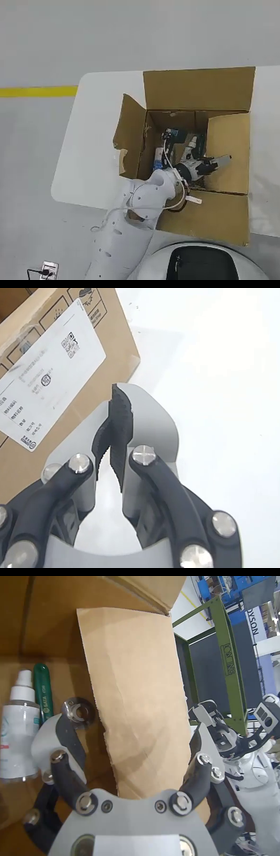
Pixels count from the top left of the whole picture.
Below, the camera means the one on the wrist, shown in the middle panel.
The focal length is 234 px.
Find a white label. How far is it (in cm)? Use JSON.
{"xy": [41, 373], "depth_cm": 19.5}
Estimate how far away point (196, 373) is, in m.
0.287
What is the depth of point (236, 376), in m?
0.266
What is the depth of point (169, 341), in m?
0.332
